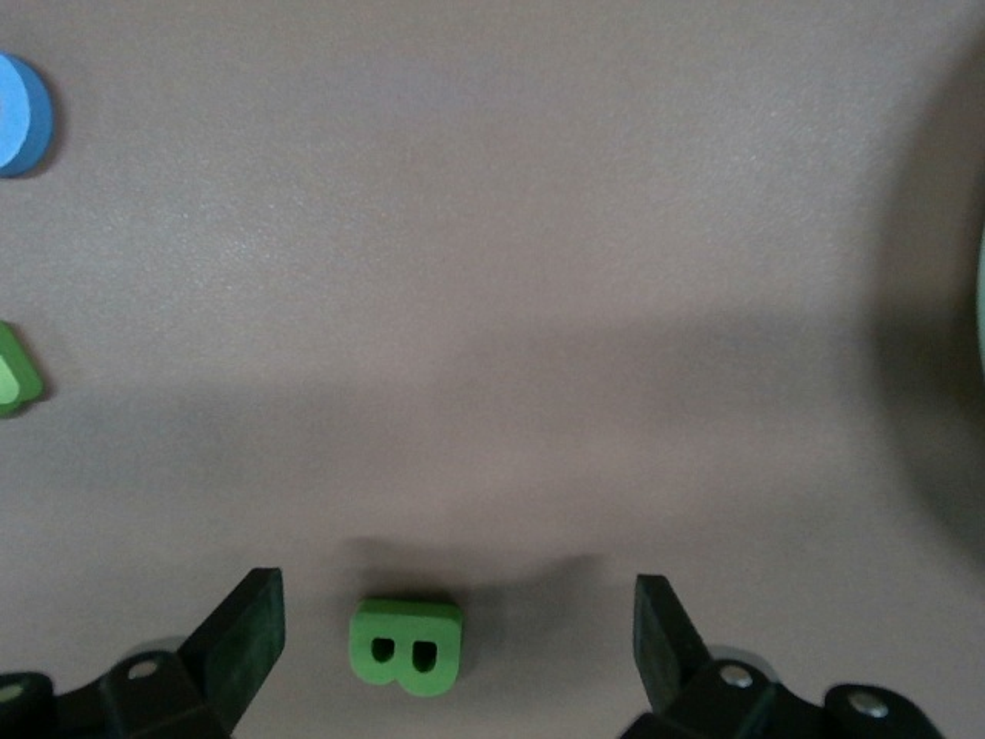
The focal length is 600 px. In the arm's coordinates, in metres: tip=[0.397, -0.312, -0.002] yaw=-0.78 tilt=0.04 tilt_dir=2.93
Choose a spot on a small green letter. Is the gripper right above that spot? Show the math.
Small green letter: at (405, 642)
Where the gripper would land: (459, 601)
Gap right in the picture ~ -0.015 m
Gap up in the picture ~ -0.009 m
Picture right, in the arm's axes = (cos(yaw), sin(yaw)) = (cos(-0.78), sin(-0.78)) = (0.711, -0.703)
Picture up, in the arm's axes = (-sin(yaw), cos(yaw)) = (0.703, 0.711)
Move = gap right * picture right + gap up * picture up = -0.015 * (0.711, -0.703) + (-0.009) * (0.703, 0.711) = (-0.017, 0.004) m
Goal = tip + move = (0.397, -0.312) + (-0.017, 0.004) = (0.380, -0.308) m
Length of the move = sqrt((-0.017)**2 + 0.004**2) = 0.017 m
Lined up (within 0.02 m)? 0.017 < 0.02, so yes
